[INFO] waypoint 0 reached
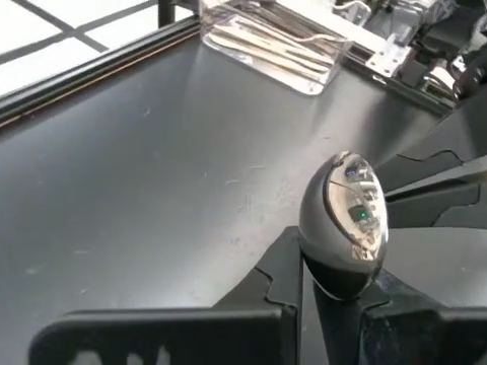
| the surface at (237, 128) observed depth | 0.454m |
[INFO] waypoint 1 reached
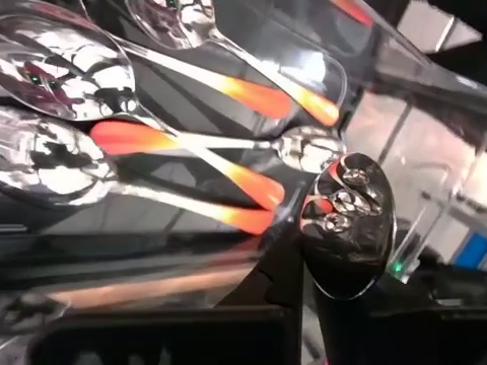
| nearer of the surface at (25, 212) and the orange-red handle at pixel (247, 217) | The surface at (25, 212) |
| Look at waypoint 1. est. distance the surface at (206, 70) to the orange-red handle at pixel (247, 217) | 0.122m |
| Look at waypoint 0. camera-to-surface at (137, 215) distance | 0.350m |
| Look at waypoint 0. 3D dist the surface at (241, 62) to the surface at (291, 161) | 0.224m |
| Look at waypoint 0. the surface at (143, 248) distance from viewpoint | 0.329m |
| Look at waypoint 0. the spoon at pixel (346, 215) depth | 0.070m |
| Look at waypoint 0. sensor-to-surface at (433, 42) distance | 0.498m |
